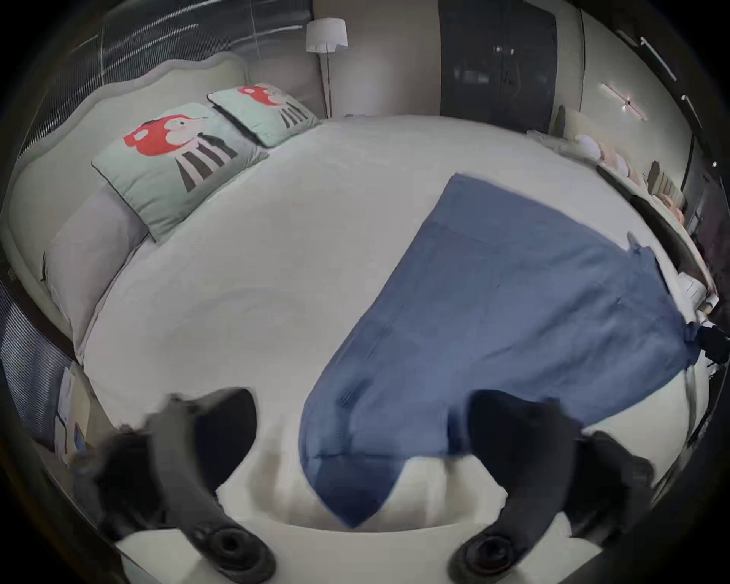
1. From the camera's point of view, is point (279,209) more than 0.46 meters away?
No.
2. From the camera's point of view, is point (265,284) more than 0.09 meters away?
Yes.
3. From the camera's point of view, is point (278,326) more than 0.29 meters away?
No.
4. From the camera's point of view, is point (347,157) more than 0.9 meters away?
No.
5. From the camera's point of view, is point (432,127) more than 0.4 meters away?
Yes.
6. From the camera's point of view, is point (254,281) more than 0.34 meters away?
No.
